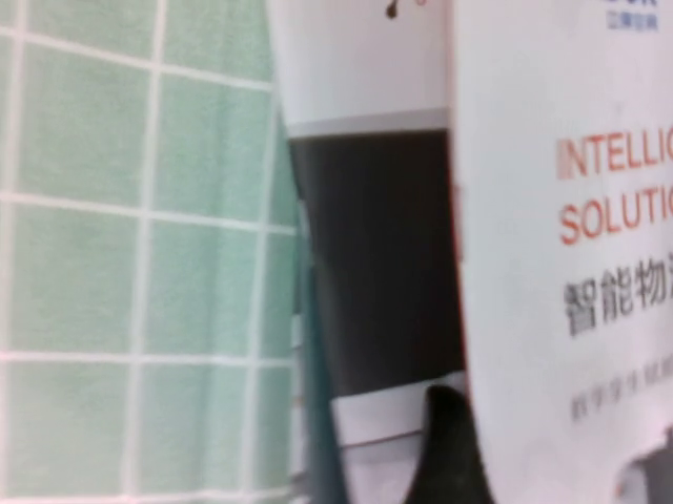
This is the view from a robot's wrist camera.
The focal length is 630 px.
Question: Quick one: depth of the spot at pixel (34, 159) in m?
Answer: approximately 0.185 metres

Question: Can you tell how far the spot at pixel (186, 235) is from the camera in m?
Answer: approximately 0.199 metres

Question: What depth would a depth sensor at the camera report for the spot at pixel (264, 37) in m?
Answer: approximately 0.204 metres

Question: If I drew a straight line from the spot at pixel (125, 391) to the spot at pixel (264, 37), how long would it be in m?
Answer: approximately 0.120 metres

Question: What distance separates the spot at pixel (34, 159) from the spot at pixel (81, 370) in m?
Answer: approximately 0.064 metres

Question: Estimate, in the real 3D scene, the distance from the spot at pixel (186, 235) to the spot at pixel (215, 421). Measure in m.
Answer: approximately 0.061 metres

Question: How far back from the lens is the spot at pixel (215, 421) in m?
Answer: approximately 0.206 metres

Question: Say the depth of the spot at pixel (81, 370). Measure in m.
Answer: approximately 0.192 metres

